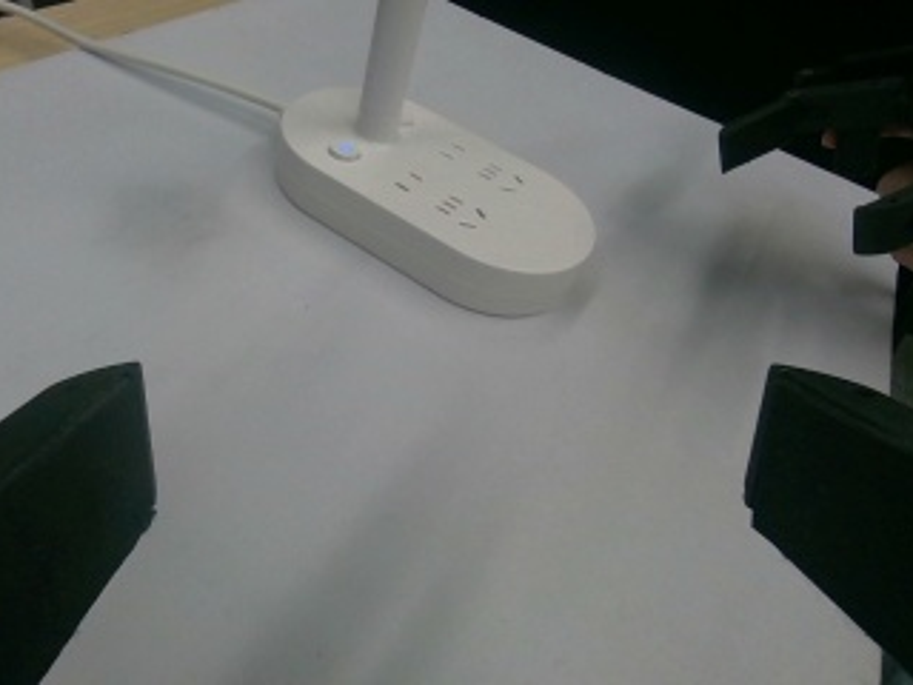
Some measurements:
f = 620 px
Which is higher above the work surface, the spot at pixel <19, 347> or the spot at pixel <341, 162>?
The spot at pixel <341, 162>.
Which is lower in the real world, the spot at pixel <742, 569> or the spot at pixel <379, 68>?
The spot at pixel <742, 569>.
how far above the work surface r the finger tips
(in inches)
4.7 inches.
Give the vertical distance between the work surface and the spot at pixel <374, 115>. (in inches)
1.8 inches.
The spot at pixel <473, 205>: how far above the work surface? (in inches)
1.2 inches.
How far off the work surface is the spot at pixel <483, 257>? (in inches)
1.2 inches.
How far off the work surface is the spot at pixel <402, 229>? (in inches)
1.0 inches.
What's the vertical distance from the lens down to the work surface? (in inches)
8.1 inches.
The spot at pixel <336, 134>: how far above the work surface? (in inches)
1.2 inches.
